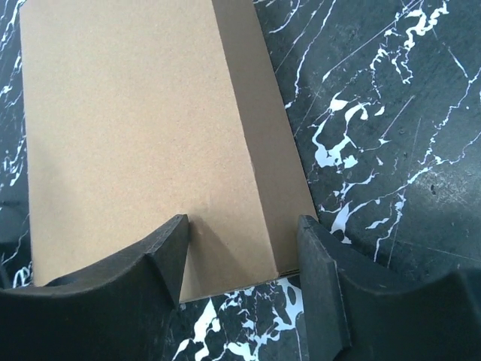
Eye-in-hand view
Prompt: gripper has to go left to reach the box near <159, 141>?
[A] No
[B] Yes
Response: [B] Yes

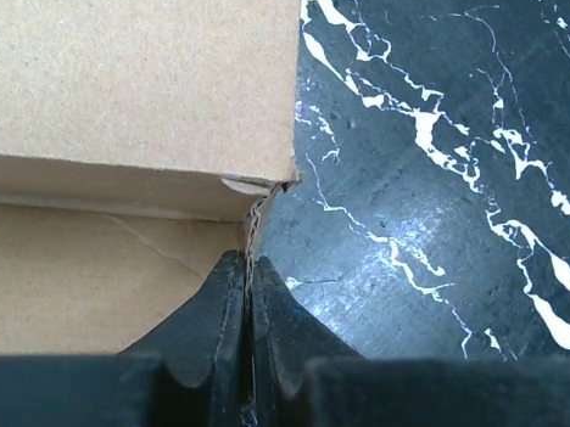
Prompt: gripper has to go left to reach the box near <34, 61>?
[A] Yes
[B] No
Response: [A] Yes

